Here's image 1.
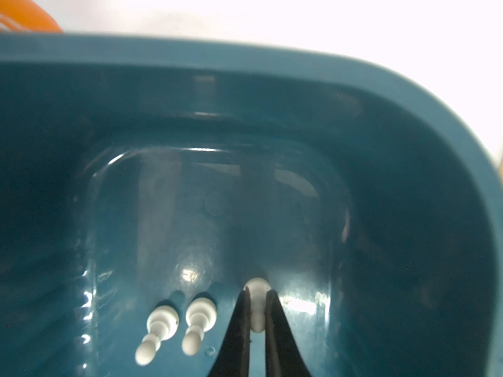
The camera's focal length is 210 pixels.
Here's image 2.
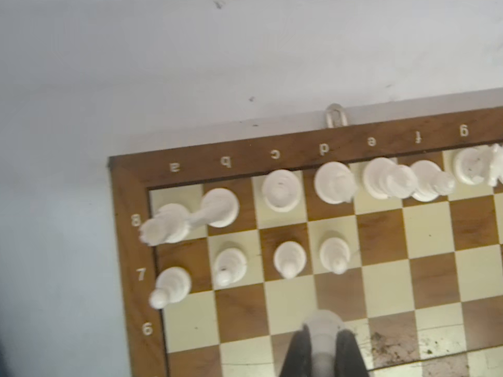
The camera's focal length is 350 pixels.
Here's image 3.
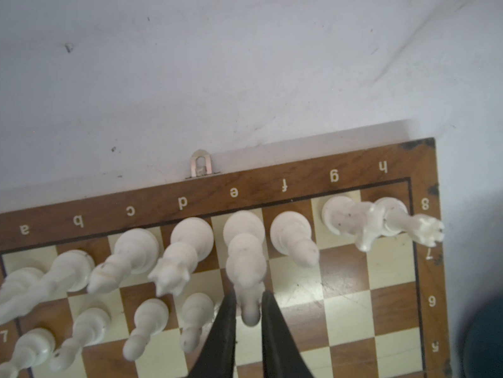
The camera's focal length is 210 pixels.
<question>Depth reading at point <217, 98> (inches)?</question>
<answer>I'd estimate 4.5 in.</answer>
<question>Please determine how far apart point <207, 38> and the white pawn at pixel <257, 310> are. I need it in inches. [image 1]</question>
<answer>5.0 in or so.</answer>
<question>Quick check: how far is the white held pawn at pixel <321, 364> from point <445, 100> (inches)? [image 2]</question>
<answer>About 6.3 in, straight-line.</answer>
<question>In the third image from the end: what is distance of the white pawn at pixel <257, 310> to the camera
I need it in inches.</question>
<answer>4.0 in.</answer>
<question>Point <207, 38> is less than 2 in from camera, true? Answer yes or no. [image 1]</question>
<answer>No.</answer>
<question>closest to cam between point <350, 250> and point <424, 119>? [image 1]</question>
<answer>Closer: point <424, 119></answer>
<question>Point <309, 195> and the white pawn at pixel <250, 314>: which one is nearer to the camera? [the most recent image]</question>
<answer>the white pawn at pixel <250, 314></answer>
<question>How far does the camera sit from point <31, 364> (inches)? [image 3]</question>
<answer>About 3.9 in.</answer>
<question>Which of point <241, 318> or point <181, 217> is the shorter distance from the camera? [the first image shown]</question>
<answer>Going with point <241, 318>.</answer>
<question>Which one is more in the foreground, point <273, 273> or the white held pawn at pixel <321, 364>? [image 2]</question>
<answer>The white held pawn at pixel <321, 364> is closest.</answer>
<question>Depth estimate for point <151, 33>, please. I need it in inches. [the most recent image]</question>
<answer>4.3 in or so.</answer>
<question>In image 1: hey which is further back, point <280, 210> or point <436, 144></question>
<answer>Point <280, 210> is further.</answer>
